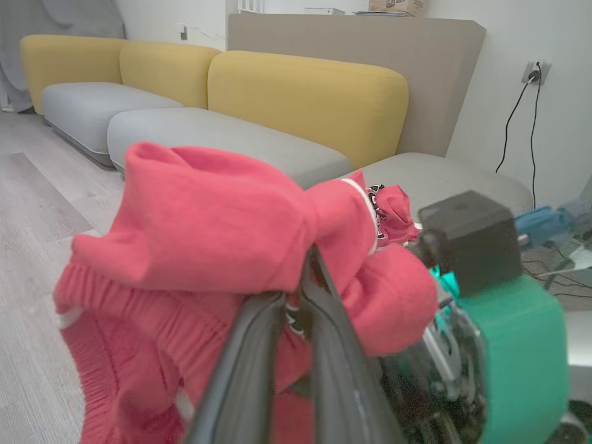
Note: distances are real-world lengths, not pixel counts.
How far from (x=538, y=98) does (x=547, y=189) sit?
396 mm

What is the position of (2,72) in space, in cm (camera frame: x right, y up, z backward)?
(-248.2, 126.0, -241.0)

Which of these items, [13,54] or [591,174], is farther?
[13,54]

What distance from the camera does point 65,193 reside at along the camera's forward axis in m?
1.40

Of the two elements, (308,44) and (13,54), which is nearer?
(308,44)

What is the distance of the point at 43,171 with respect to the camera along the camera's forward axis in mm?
1587

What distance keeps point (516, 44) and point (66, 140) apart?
2.65 metres

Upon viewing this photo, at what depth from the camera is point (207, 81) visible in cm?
181.9

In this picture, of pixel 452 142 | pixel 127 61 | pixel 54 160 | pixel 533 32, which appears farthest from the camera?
pixel 127 61

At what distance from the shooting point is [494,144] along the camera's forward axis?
136.4 cm

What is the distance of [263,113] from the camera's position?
1581 mm

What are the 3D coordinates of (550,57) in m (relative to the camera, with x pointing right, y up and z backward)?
(1.030, 0.664, -1.139)

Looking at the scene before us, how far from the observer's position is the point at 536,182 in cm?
130.1

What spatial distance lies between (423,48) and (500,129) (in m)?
0.51

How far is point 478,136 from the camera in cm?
139.6

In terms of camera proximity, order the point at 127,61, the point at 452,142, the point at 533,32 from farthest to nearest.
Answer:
the point at 127,61
the point at 452,142
the point at 533,32

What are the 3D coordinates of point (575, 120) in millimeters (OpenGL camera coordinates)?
(1131, 410, -1152)

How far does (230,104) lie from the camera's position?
172.6 centimetres

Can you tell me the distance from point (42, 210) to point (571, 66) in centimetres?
224.6

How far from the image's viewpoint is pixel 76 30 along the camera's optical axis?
2.55m

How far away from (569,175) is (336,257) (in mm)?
1611

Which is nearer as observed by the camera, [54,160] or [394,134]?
[394,134]

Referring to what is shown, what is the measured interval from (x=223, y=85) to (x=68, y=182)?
967 millimetres
